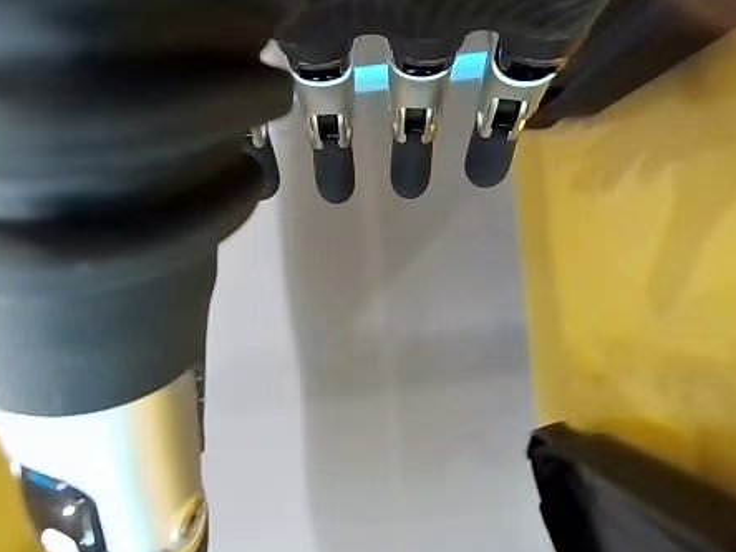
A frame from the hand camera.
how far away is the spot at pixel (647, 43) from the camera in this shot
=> Estimated at 6.2 in.
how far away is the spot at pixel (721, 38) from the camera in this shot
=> Estimated at 6.7 in.
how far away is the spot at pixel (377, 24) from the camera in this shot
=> Estimated at 3.0 in.
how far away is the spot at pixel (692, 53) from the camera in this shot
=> Estimated at 6.7 in.
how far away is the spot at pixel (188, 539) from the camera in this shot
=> Estimated at 3.0 in.
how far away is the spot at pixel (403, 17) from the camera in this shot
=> Estimated at 2.9 in.
